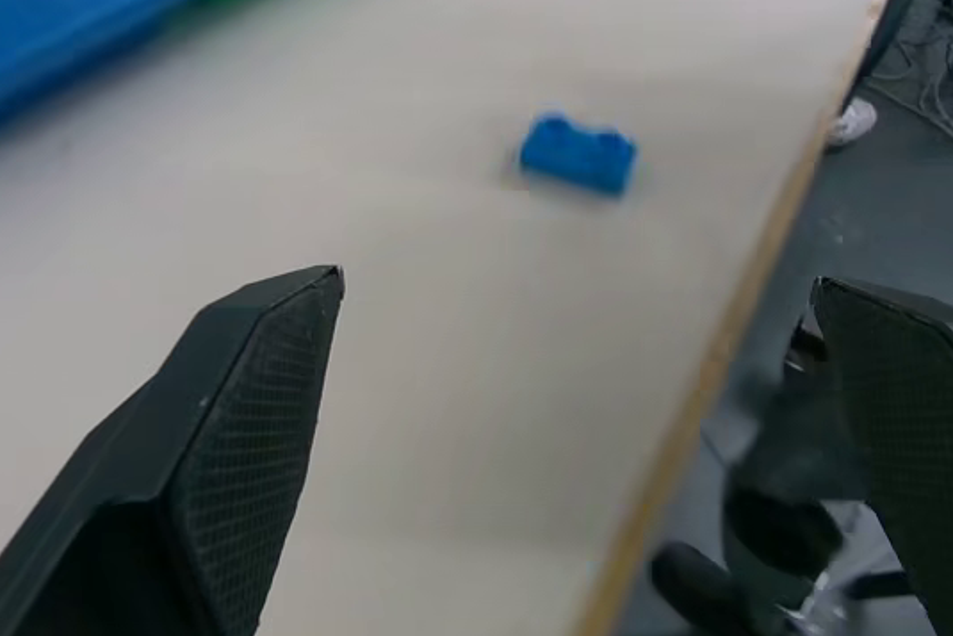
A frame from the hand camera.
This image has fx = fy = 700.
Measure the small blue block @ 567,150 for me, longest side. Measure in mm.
32 mm.
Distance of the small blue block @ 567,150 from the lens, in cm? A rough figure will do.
20 cm.
